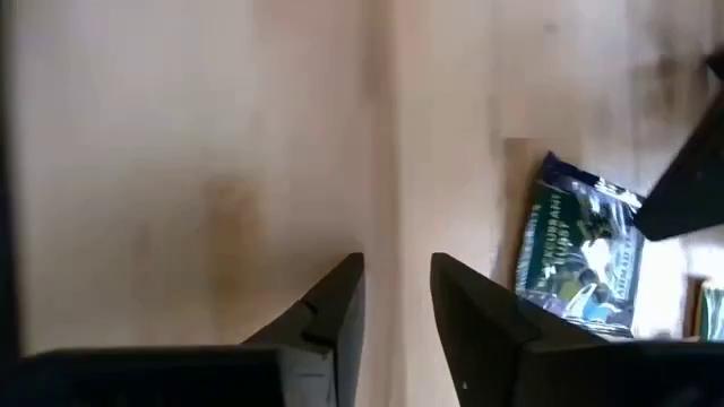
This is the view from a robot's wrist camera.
farther from camera (point 669,184 vs point 472,312) ... point 669,184
point 249,72 to point 669,184 dist ... 0.165 m
deeper of point 249,72 and point 454,85 ... point 454,85
viewer distance to point 113,175 ... 0.082 m
camera-to-point 647,149 distance ... 0.175 m
line length point 454,85 to point 472,312 ... 0.080 m
estimated 3D distance, point 647,149 to point 680,268 ... 0.069 m
